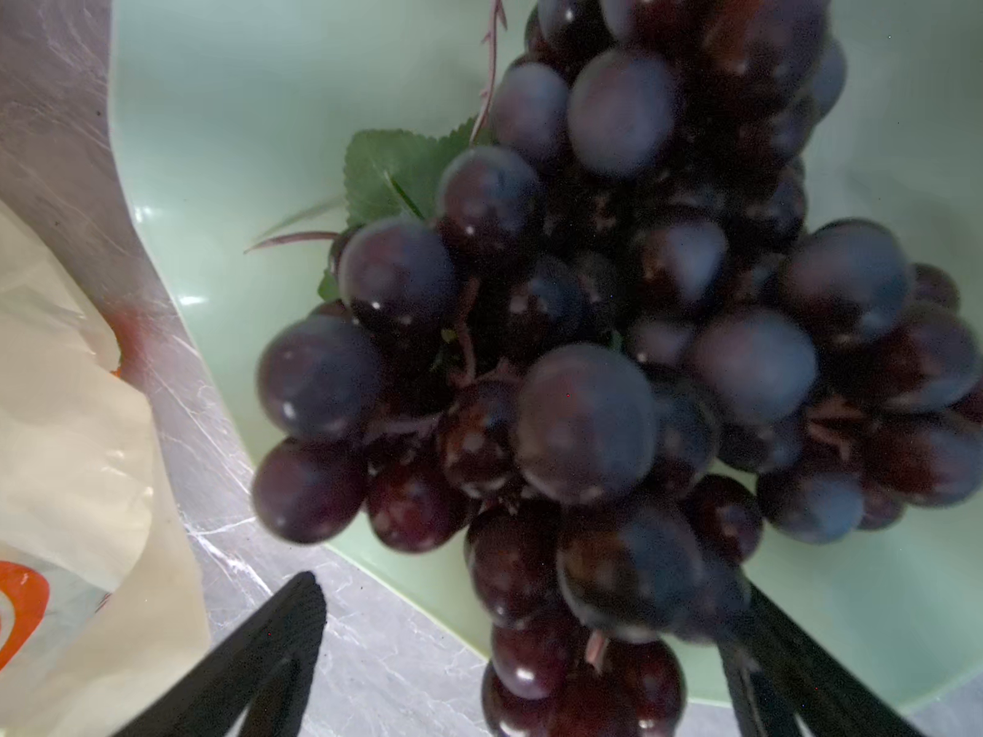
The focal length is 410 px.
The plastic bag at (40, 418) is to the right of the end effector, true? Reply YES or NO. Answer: NO
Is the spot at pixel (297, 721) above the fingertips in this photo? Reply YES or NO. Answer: NO
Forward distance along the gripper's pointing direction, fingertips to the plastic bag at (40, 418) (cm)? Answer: about 3.3 cm
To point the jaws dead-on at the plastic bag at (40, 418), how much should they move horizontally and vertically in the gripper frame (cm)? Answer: 13.0 cm left; 2.3 cm up
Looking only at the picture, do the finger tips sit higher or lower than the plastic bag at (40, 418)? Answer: lower
